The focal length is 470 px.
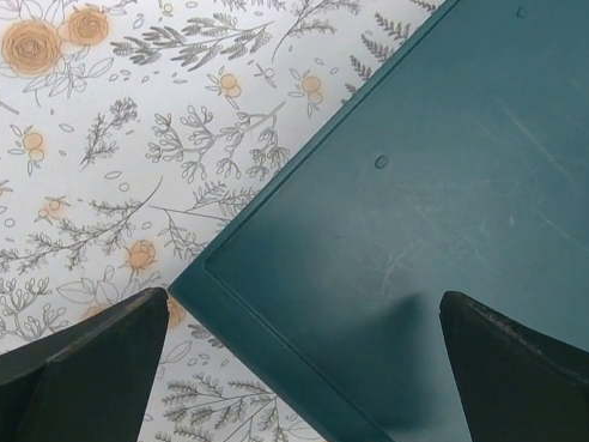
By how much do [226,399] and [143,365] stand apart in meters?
0.198

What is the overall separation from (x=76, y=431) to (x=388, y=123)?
0.134 metres

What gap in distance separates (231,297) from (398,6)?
0.278 m

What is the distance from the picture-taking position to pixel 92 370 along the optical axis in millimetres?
100

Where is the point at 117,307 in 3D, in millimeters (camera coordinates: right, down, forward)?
(-47, 23, 126)

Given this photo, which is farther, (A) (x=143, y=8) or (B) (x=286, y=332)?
(A) (x=143, y=8)

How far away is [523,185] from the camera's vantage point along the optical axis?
0.170 m

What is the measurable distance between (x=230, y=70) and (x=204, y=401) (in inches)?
8.99

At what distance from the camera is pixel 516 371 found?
0.095 meters

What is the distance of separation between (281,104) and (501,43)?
18.1cm

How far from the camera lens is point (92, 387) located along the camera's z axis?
100mm

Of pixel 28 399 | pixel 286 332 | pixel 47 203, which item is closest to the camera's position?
pixel 28 399

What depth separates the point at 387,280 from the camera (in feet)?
0.538

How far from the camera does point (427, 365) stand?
0.161 m

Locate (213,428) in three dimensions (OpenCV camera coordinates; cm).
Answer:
(-5.4, 13.9, 30.9)

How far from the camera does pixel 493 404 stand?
0.347ft

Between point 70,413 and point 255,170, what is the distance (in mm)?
249

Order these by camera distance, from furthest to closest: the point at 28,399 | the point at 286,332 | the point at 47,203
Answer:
1. the point at 47,203
2. the point at 286,332
3. the point at 28,399

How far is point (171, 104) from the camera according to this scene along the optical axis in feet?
1.085

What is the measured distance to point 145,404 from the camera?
0.131 metres

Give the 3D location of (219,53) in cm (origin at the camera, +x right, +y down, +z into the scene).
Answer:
(-5.2, -11.7, 33.6)

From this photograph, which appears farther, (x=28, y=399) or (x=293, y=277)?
(x=293, y=277)

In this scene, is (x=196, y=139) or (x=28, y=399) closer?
(x=28, y=399)
